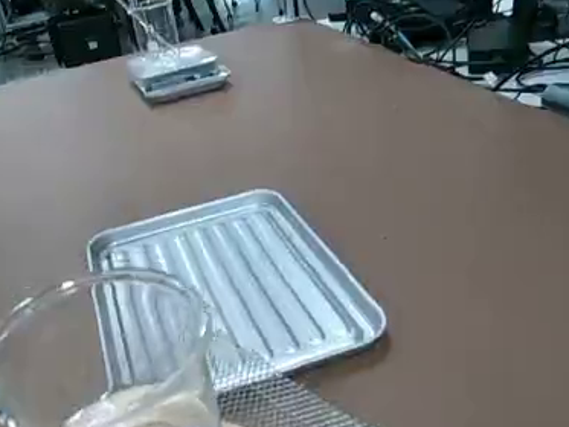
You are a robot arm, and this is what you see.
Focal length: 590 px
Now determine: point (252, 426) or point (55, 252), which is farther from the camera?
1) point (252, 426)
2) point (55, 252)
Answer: 2
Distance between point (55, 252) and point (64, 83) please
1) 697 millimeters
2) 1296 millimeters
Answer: 1
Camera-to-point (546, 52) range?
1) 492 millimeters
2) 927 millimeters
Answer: 2
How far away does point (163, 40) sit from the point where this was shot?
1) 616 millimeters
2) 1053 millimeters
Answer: 2
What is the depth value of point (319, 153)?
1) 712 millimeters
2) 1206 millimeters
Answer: 1
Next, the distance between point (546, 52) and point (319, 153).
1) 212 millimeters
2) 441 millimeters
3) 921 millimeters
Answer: 2
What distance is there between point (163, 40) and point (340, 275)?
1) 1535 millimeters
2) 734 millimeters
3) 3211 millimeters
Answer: 2
